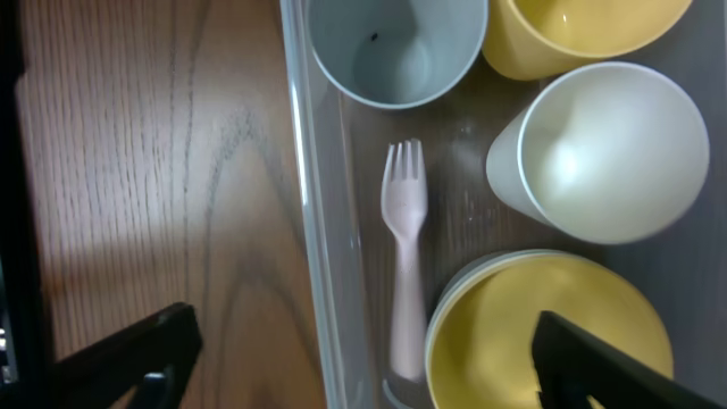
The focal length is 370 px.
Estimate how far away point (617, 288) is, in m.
0.190
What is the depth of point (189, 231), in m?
0.258
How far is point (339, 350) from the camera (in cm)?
25.9
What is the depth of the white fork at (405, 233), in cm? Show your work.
True size ≈ 15.6 cm
Edges: (400, 143), (414, 380)
Size in pixels = √((414 − 400)² + (380 − 143)²) = 237 px
Depth = focal length × true size ÷ size in pixels = 370 × 15.6 ÷ 237 = 24.4 cm
